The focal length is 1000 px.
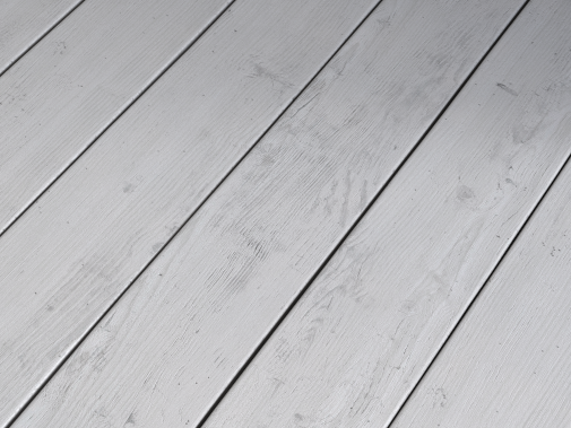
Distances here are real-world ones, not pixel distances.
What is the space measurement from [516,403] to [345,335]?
0.21 metres

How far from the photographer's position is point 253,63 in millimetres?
1372

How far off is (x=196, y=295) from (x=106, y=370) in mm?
130

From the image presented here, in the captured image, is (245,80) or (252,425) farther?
(245,80)

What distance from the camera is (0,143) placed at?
1332 millimetres

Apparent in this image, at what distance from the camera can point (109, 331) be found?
47.3 inches

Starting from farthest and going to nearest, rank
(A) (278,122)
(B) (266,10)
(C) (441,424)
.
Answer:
(B) (266,10) > (A) (278,122) > (C) (441,424)

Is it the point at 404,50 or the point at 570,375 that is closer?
the point at 570,375

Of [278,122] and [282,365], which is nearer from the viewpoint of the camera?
[282,365]

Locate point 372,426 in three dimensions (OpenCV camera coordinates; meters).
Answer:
(0.10, 0.23, 1.13)

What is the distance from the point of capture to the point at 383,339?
3.84 ft

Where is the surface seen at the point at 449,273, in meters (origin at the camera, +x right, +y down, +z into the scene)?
(0.20, 0.07, 1.20)

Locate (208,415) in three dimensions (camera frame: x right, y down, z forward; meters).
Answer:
(-0.08, 0.22, 1.16)

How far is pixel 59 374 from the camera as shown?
118 centimetres

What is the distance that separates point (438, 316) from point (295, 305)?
0.17m

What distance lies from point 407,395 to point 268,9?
59cm

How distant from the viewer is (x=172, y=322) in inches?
47.3

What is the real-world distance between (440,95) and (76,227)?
0.50 metres

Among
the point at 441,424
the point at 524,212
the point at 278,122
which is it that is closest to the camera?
the point at 441,424

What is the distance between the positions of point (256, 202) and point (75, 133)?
261mm

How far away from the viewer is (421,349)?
1.16 meters

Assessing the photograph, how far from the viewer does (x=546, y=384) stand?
3.72 ft

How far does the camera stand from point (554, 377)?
1.14 meters
